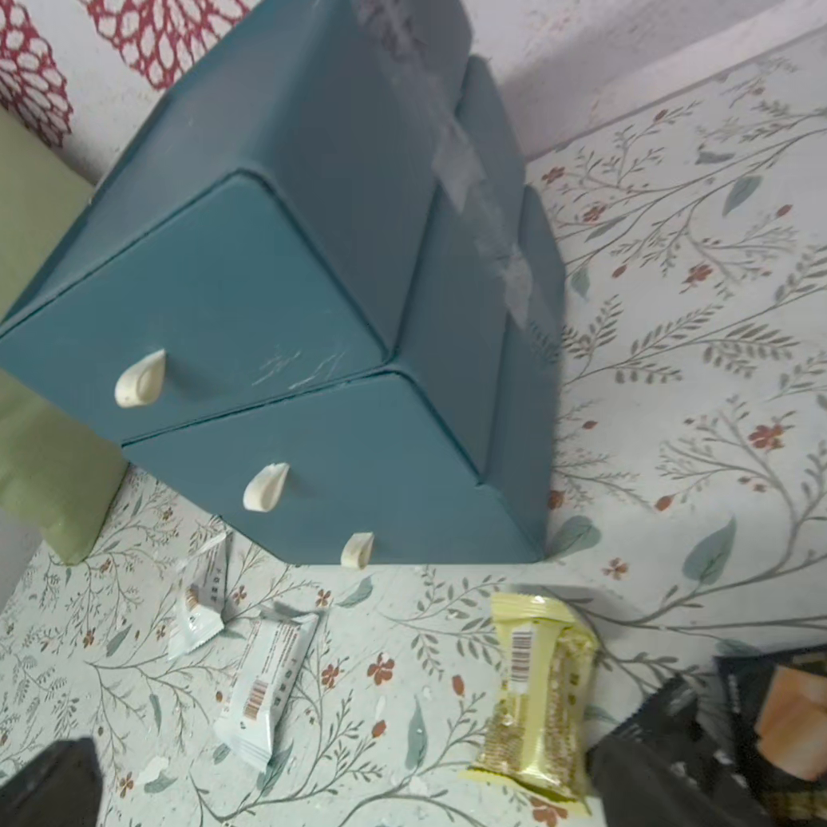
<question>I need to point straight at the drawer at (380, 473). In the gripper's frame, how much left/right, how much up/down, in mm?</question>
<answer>Move the gripper 14 mm right and 21 mm down.</answer>
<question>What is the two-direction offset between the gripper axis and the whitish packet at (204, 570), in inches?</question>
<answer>Move 4.5 in left and 6.6 in down.</answer>
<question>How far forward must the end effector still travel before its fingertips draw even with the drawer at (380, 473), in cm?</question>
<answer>15.2 cm.</answer>
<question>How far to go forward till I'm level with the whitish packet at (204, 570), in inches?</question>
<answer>Still 11.1 in.</answer>
